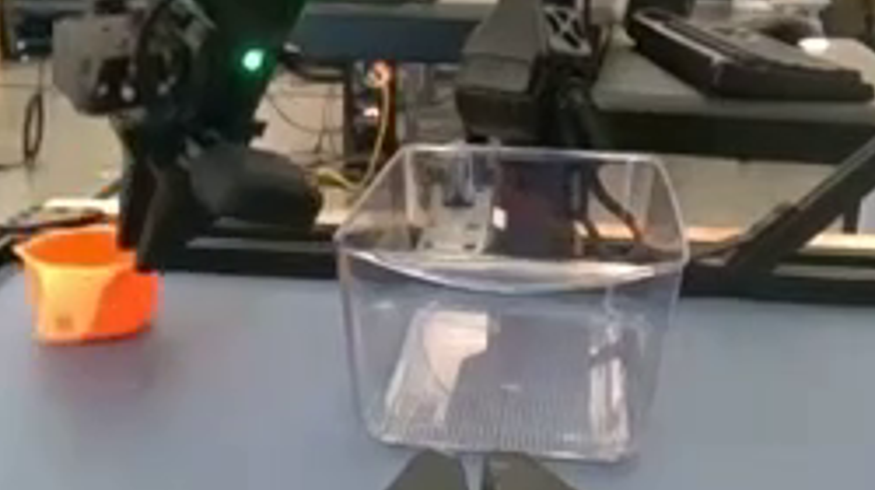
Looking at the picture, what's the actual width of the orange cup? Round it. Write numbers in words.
Three inches
